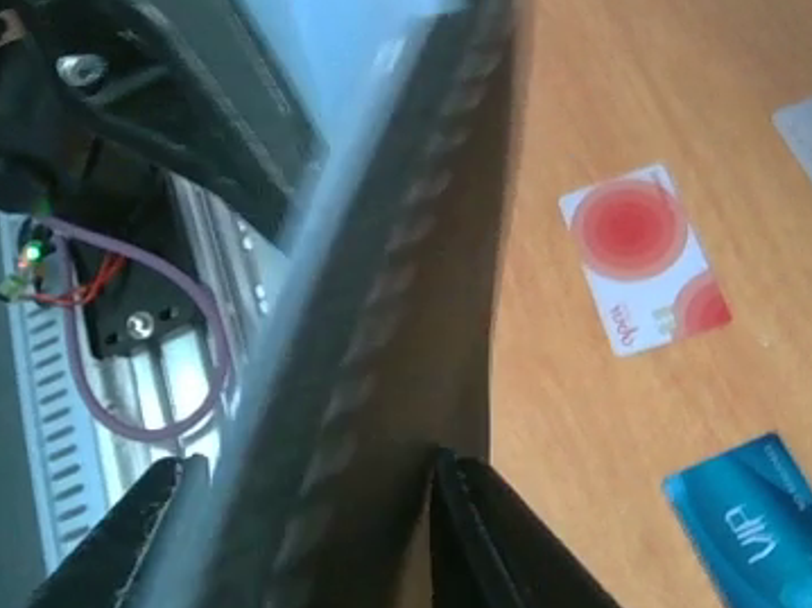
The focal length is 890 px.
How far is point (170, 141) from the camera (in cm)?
13.5
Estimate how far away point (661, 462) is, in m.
0.386
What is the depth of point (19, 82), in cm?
41.2
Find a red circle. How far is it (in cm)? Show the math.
Pixel: (629, 227)
Endpoints: (582, 247), (680, 210)
Apparent span = √((680 − 582)² + (247 − 210)²) = 105 px
Physical span ≈ 4.9 cm
Distance = focal length × physical span / apparent span = 890 × 4.9 / 105 = 41.5 cm
